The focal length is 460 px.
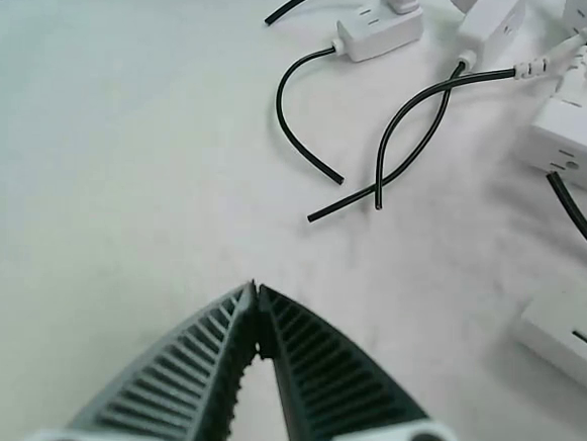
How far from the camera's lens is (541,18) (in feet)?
0.92

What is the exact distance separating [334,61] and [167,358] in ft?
0.81

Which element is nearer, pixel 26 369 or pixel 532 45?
pixel 26 369

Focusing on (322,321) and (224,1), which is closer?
(322,321)

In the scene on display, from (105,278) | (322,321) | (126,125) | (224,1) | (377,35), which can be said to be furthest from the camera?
(224,1)

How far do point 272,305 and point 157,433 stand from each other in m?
0.05

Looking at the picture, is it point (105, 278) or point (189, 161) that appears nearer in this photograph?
point (105, 278)

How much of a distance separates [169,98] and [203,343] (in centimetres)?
25.2

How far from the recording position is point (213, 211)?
258 mm

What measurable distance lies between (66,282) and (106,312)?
0.04 metres

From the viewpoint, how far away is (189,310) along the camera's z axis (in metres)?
0.23

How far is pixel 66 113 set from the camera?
0.34 metres

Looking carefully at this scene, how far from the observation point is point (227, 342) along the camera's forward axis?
104 mm

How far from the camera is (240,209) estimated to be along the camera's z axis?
0.836 feet

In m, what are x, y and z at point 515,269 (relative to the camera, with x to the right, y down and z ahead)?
(0.098, 0.022, 0.205)

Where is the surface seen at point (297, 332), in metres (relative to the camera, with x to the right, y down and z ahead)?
(0.001, 0.027, 0.111)

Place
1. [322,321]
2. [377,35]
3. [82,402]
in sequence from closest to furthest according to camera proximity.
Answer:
1. [322,321]
2. [82,402]
3. [377,35]

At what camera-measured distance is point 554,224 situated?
0.694ft

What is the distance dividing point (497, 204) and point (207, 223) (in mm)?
150

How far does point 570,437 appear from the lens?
0.555 feet

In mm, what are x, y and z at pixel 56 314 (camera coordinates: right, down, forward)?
(-129, 51, 246)

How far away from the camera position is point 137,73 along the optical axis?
34.1 cm

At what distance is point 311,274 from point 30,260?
0.17 metres
